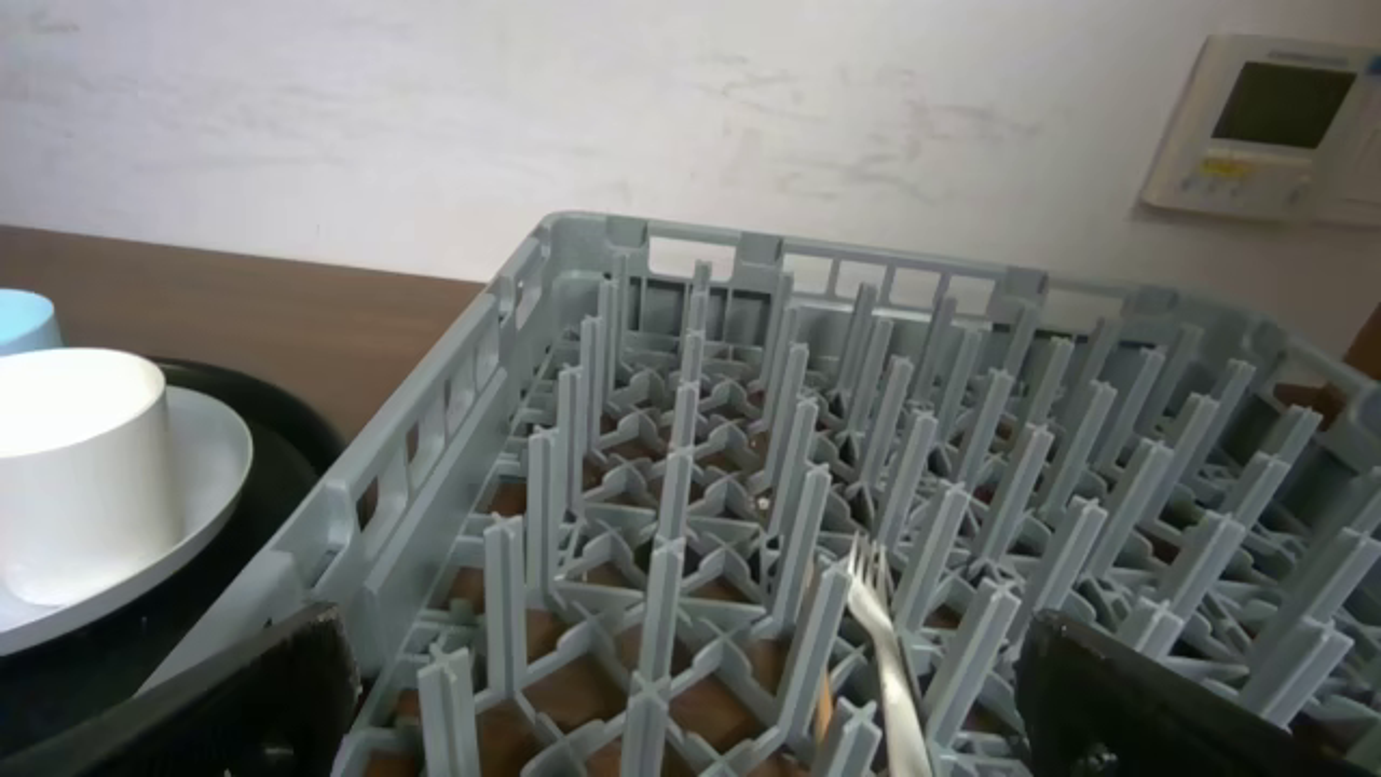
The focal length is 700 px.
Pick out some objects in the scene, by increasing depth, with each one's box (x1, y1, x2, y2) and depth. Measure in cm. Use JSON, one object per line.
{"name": "black round tray", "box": [0, 358, 343, 758], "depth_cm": 25.1}
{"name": "white cup", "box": [0, 347, 183, 606], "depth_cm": 25.6}
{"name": "silver fork", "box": [848, 533, 932, 777], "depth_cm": 33.2}
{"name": "gray plastic dish rack", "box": [149, 214, 1381, 777], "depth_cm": 33.5}
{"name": "white plate", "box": [0, 386, 252, 656], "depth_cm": 35.6}
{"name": "white wall thermostat", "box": [1141, 35, 1381, 227], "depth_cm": 52.0}

